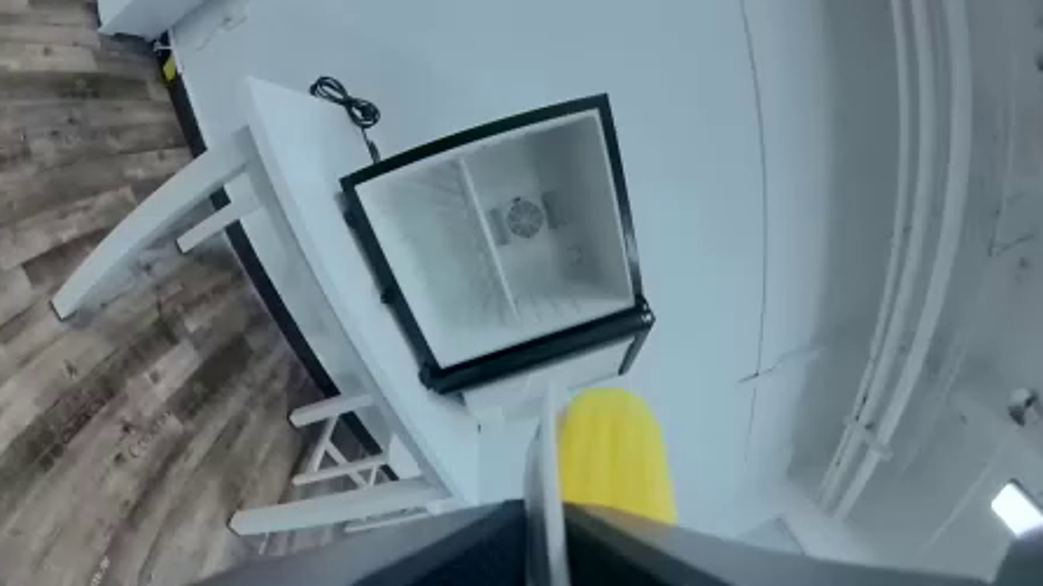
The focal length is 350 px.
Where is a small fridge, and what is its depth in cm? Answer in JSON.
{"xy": [544, 288], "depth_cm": 85.6}
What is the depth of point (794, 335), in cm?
179.0
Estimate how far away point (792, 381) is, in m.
1.988
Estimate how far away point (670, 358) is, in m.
1.674
